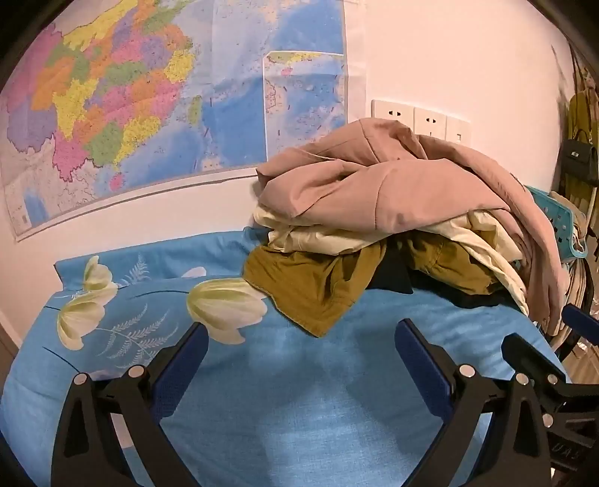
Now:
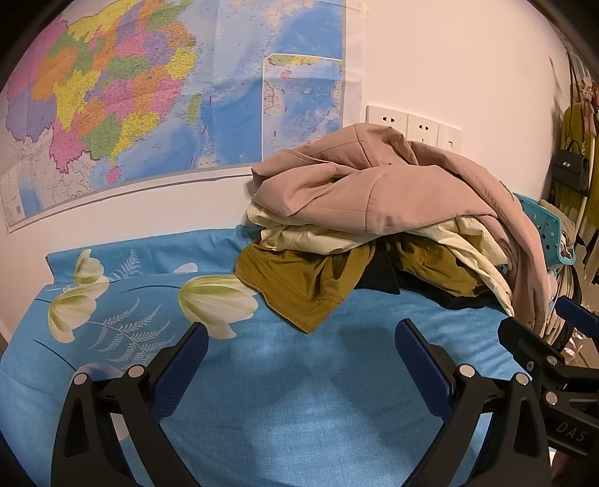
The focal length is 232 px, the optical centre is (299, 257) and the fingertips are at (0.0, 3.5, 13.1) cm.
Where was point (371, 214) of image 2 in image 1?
[381, 212]
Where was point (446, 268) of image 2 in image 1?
[459, 266]
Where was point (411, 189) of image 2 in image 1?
[421, 185]
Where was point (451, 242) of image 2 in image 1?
[464, 238]
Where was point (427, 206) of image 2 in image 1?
[438, 202]
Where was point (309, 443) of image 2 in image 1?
[319, 451]
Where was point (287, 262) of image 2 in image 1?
[296, 264]
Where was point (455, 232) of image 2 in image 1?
[468, 228]
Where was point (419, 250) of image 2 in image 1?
[431, 248]
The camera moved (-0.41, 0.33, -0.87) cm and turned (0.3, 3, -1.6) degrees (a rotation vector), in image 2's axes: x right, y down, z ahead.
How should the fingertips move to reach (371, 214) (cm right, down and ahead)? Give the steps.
Same point in image 1: (381, 212)
Lens distortion: small
Corrected for the turn = (381, 212) rotated by (-0.3, -3, 1.6) degrees = (369, 216)
Disparity in x = 369 - 371 = -2 px, too small to triangulate
Depth by eye: about 23.3 cm
Right of the camera: about 7.6 cm
Down from the camera: about -4.5 cm
Offset = (right, down, depth) - fingertips = (7.6, -4.5, 23.3) - (0.0, 3.5, 13.1) = (7.6, -8.0, 10.2) cm
If I closed now, would that point be between the fingertips? no
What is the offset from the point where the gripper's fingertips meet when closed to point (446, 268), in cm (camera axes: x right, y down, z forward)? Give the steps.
Same point in image 1: (459, 266)
Lens distortion: too large to triangulate
Depth by eye: about 25.2 cm
Right of the camera: about 18.7 cm
Down from the camera: about 1.3 cm
Offset = (right, down, depth) - fingertips = (18.7, 1.3, 25.2) - (0.0, 3.5, 13.1) = (18.7, -2.2, 12.1) cm
If I closed now, would that point be between the fingertips? no
